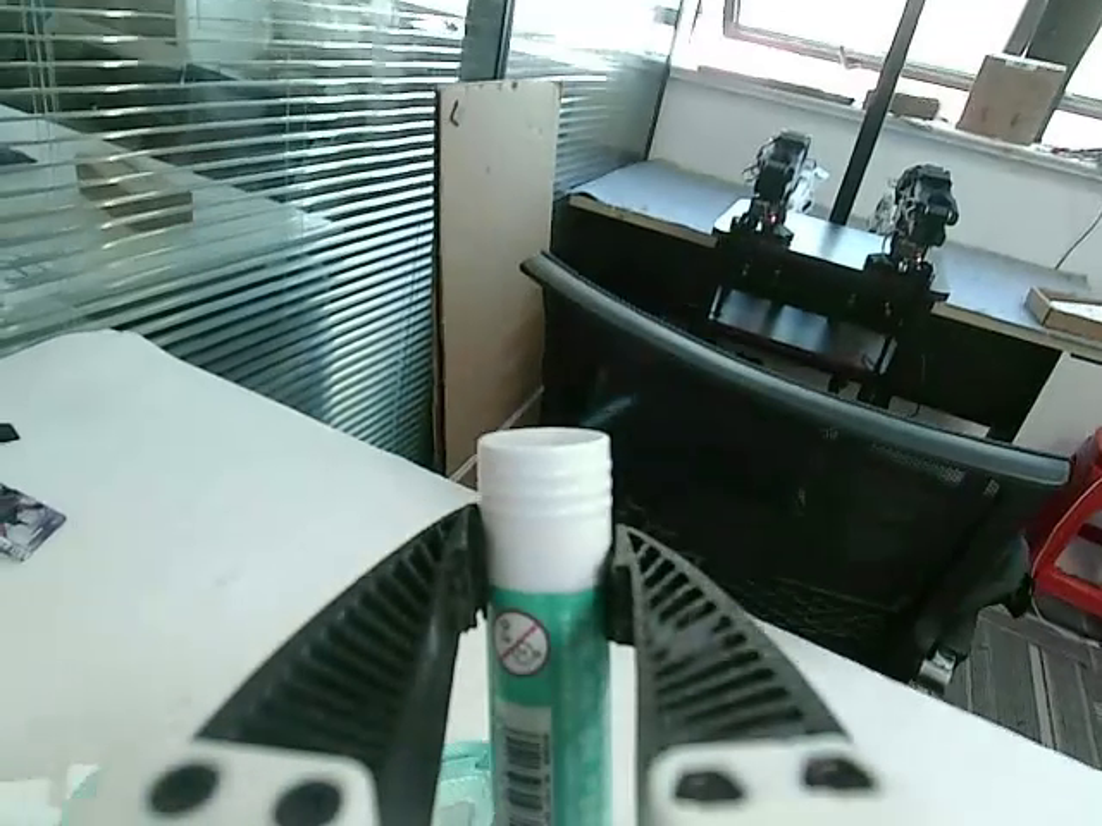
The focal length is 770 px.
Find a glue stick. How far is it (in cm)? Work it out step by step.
Pixel: (544, 477)
Edges: (489, 627), (603, 627)
Span in the image = 603 - 489 = 114 px
Real span ≈ 1.9 cm
Distance from the camera = focal length * real span / span in the image = 770 * 1.9 / 114 = 12.8 cm
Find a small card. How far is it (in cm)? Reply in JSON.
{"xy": [28, 523], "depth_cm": 56.0}
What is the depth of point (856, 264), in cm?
127.1
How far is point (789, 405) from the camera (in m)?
0.604
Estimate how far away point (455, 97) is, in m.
1.135
